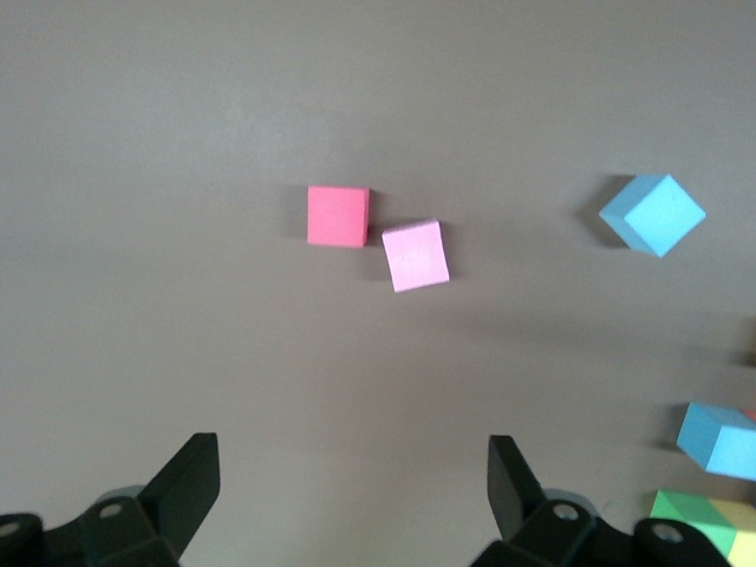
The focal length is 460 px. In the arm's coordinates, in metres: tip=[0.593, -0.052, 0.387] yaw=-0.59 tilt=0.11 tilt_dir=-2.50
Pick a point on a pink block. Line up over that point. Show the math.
Pink block: at (414, 247)
Going straight down, the gripper lands at: (384, 278)
Error right in the image ≈ 0.033 m
Error up in the image ≈ 0.044 m
Image right, in the arm's axes = (cos(yaw), sin(yaw)) = (cos(-0.59), sin(-0.59)) = (0.831, -0.556)
Image up, in the arm's axes = (-sin(yaw), cos(yaw)) = (0.556, 0.831)
Move = error right × image right + error up × image up = 0.033 × (0.831, -0.556) + 0.044 × (0.556, 0.831) = (0.052, 0.018) m
New position = tip + move = (0.593, -0.052) + (0.052, 0.018) = (0.645, -0.034) m
Distance to move = √(0.052² + 0.018²) = 0.055 m
Already lined up (within 0.02 m)? 0.055 ≥ 0.02, so no
